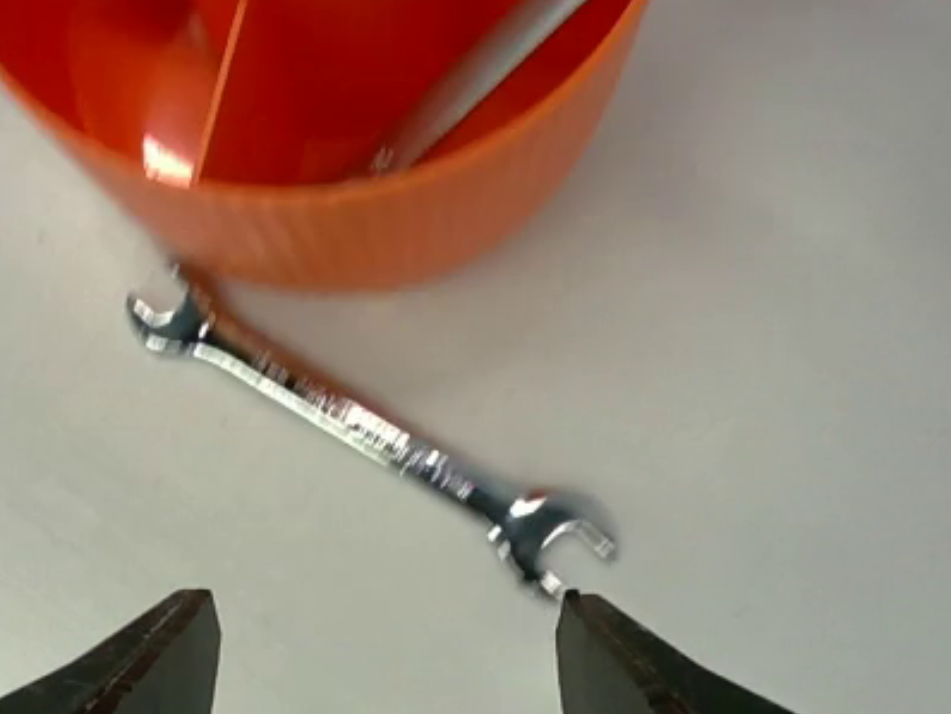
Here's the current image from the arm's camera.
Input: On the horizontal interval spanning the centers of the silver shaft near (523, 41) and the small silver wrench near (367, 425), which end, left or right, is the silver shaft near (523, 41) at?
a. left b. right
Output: b
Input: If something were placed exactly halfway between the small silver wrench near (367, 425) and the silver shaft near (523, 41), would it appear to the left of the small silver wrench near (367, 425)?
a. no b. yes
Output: a
